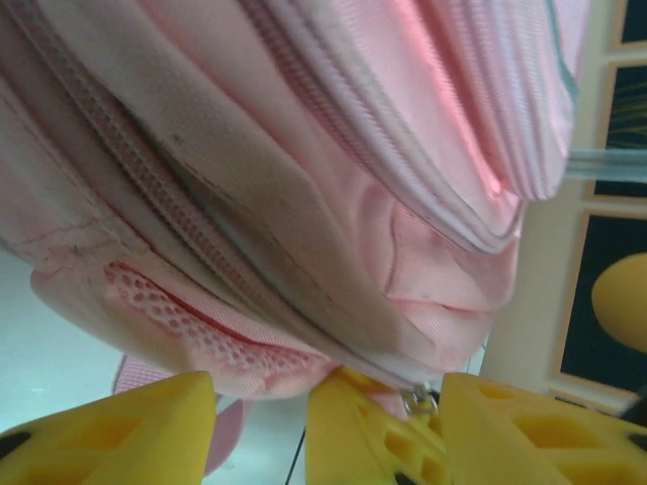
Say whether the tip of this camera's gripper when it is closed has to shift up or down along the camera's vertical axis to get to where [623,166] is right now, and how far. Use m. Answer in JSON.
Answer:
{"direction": "up", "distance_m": 0.183}

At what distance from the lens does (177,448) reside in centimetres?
7.3

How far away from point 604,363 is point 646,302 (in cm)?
12.8

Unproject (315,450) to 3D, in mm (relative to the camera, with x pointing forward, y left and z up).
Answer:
(128, 2, -66)

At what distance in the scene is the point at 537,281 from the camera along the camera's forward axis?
0.753 meters

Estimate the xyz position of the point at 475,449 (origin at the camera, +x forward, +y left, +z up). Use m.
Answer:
(0.074, -0.029, -0.038)

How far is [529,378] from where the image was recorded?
69.6 cm

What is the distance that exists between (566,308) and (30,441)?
82.1cm

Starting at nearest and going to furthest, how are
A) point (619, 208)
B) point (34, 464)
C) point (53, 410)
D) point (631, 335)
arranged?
1. point (34, 464)
2. point (53, 410)
3. point (631, 335)
4. point (619, 208)

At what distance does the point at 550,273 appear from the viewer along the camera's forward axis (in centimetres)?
75.1

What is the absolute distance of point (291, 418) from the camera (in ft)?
0.759

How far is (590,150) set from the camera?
773mm

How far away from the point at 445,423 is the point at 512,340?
28.69 inches

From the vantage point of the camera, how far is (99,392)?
0.135 metres

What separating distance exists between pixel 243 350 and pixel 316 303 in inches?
1.12

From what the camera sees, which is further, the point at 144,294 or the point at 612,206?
the point at 612,206

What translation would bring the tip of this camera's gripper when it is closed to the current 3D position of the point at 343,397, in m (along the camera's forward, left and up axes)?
(0.036, -0.006, -0.016)

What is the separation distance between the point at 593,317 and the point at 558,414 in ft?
2.516

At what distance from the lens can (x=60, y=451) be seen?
0.061 meters

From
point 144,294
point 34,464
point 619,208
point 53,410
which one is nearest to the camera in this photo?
point 34,464

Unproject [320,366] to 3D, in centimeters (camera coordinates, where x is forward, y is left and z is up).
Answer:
(12.8, 0.0, -3.9)

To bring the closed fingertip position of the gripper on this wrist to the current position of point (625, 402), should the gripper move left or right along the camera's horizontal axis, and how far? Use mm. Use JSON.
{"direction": "right", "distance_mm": 483}

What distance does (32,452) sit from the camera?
60 millimetres

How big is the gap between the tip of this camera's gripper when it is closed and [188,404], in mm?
32

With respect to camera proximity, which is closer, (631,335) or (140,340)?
(140,340)

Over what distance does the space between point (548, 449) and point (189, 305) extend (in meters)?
0.076

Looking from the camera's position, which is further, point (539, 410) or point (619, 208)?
point (619, 208)
